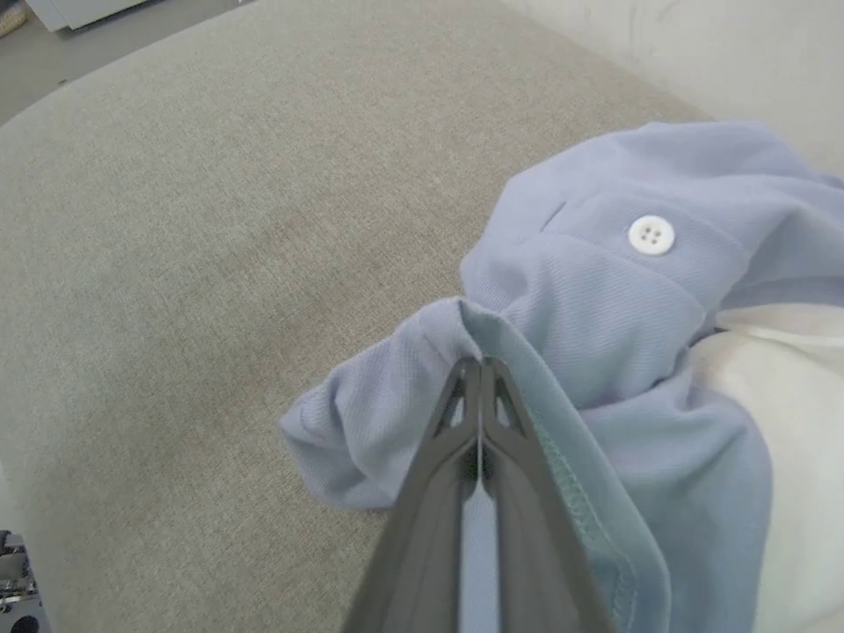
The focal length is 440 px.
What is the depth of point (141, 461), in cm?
18.9
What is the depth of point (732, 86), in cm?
41.2
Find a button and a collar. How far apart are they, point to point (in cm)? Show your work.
Button: pixel (651, 236), depth ≈ 12.5 cm
Collar: pixel (827, 440), depth ≈ 13.0 cm
Gap in the image plane ≈ 8.4 cm
Depth gap = 13.0 − 12.5 = 0.5 cm
Total distance = √(gap in the image plane² + depth gap²) = √(8.4² + 0.5²) = 8.4 cm
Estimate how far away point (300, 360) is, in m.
0.201
